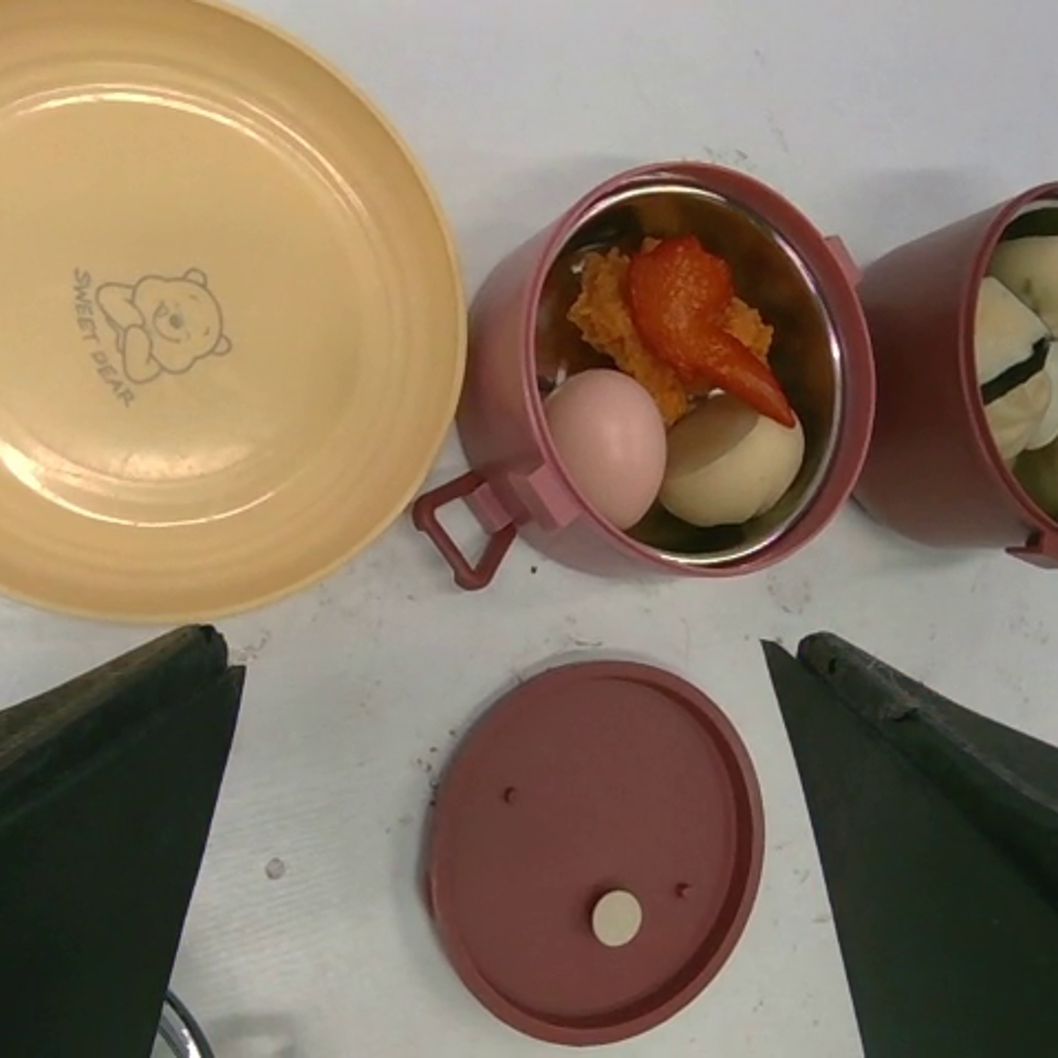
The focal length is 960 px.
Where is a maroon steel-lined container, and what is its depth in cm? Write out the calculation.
Pixel: (660, 199)
Endpoints: (466, 380), (869, 362)
Span in pixels = sqrt((869 - 466)^2 + (380 - 362)^2) = 403 px
Actual span ≈ 15.4 cm
Depth = focal length * actual span / span in pixels = 960 * 15.4 / 403 = 36.7 cm
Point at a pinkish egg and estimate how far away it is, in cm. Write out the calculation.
Pixel: (602, 408)
Endpoints: (583, 374), (643, 514)
Span in pixels = sqrt((643 - 583)^2 + (514 - 374)^2) = 152 px
Actual span ≈ 5.5 cm
Depth = focal length * actual span / span in pixels = 960 * 5.5 / 152 = 34.7 cm
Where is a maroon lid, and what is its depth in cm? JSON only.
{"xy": [596, 794], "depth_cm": 37.6}
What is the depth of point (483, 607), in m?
0.36
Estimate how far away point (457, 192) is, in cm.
36.5
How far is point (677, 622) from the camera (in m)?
0.40
